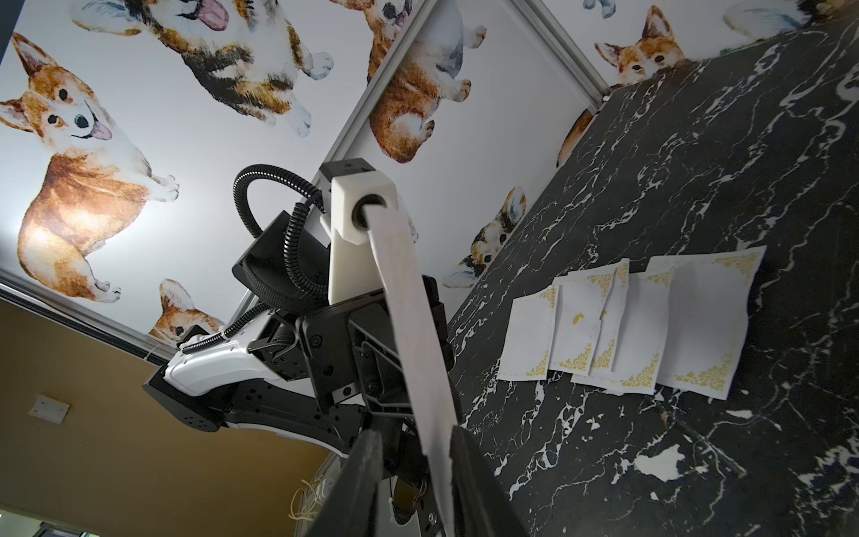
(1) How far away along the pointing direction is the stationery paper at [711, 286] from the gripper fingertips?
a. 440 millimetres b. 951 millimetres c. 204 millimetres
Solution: c.
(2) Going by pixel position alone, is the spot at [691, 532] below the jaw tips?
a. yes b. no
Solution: a.
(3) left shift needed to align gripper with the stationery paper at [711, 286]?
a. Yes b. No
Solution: b.
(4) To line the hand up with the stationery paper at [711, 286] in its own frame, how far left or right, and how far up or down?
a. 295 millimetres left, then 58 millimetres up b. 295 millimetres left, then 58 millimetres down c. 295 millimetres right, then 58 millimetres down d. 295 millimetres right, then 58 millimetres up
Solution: c.
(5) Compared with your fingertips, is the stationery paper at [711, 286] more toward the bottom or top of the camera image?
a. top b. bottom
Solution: a.
